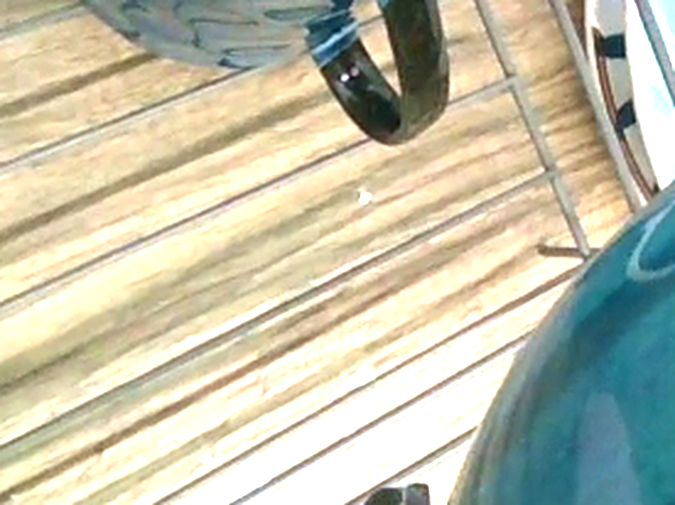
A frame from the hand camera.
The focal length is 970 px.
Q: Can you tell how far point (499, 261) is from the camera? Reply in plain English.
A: Looks like 11.9 inches.
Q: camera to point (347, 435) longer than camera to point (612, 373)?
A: Yes
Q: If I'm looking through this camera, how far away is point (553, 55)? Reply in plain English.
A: 12.1 inches.
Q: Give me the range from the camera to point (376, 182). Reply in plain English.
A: Approximately 11.4 inches.
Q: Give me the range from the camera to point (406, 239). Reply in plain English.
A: Somewhere near 11.5 inches.
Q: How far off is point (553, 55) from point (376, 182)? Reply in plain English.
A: ~3.0 inches
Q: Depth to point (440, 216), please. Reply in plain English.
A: Around 11.7 inches.
